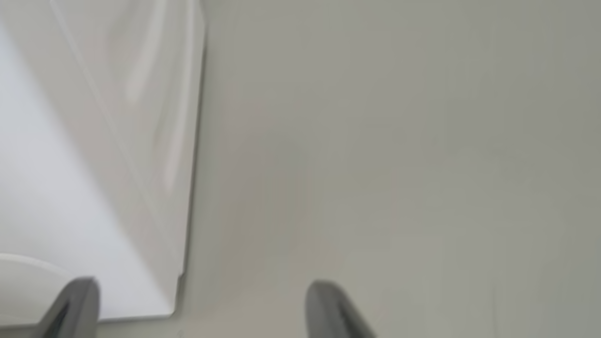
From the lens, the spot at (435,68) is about 54.7 cm away.
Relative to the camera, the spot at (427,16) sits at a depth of 60.6 cm.
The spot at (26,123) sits 22.1 cm from the camera.
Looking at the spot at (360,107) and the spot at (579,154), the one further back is the spot at (360,107).
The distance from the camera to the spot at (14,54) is 19.8 cm.
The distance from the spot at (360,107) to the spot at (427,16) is 15.2 cm.
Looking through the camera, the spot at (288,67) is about 57.7 cm away.
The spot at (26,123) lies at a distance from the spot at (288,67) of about 38.2 cm.
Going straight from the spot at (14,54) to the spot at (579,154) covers 41.6 cm.
